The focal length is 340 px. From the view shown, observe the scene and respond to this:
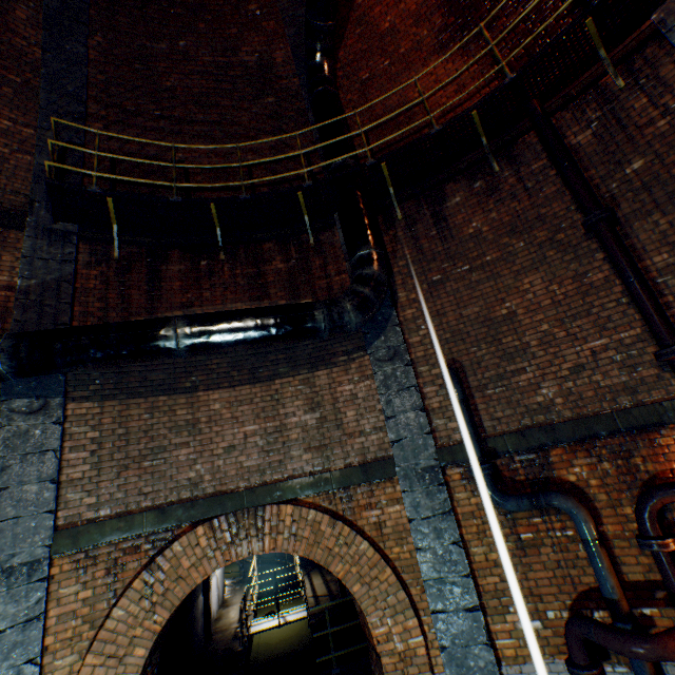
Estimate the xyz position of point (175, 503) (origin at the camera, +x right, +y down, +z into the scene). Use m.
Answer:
(-2.45, 2.51, 5.11)

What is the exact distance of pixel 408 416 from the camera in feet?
18.0

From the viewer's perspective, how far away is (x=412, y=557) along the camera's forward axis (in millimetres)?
5047

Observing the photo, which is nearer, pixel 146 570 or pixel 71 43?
pixel 146 570

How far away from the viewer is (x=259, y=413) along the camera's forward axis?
5852 mm

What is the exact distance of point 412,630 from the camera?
4.65m

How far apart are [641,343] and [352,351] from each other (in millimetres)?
4165

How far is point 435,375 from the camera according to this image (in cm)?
576

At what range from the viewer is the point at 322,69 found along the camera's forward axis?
22.8 ft

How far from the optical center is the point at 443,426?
5492 millimetres

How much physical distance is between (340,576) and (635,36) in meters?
8.94

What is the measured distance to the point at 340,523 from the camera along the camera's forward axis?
17.0ft

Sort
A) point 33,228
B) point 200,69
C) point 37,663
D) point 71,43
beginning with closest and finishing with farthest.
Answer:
point 37,663, point 33,228, point 71,43, point 200,69

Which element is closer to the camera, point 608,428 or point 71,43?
point 608,428

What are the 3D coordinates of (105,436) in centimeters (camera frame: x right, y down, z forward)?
(-352, 150, 513)

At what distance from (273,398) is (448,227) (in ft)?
14.8

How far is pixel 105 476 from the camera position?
4.94 metres

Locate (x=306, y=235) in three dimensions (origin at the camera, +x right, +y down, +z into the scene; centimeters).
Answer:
(-66, -217, 719)

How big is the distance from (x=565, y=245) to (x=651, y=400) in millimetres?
2468

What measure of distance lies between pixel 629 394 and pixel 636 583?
2.30 metres

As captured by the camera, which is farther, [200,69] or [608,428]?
[200,69]

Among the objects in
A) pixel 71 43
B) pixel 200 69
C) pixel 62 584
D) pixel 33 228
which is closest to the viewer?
pixel 62 584

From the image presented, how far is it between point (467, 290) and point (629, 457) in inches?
126
